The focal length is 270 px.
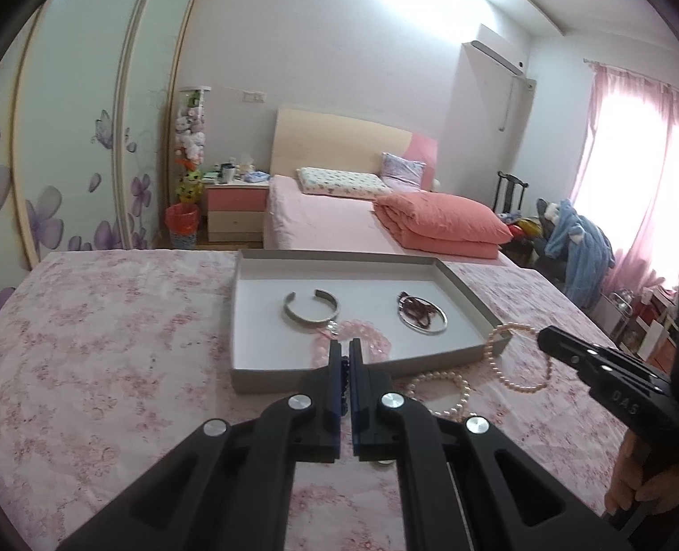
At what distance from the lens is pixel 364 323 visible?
0.310 metres

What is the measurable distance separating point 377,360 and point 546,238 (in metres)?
2.258

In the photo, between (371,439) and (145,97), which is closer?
(371,439)

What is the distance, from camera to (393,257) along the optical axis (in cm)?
43.5

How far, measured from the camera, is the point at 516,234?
203.5cm

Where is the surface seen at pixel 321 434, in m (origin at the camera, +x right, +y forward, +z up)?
(-0.005, 0.066, -0.043)

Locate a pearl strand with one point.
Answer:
(502,360)

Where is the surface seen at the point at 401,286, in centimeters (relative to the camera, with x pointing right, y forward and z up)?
(9.6, 41.4, -1.7)

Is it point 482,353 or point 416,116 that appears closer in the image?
point 482,353

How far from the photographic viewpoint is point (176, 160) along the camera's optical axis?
1.670 meters

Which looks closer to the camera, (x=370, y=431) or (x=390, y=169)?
(x=370, y=431)

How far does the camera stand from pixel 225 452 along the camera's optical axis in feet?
0.174

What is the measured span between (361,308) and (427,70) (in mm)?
2624

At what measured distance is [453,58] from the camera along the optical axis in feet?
6.139

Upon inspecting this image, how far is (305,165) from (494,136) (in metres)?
2.154

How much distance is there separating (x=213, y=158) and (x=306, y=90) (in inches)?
36.63

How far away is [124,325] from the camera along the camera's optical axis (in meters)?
0.237

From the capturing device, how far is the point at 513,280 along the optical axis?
536 mm
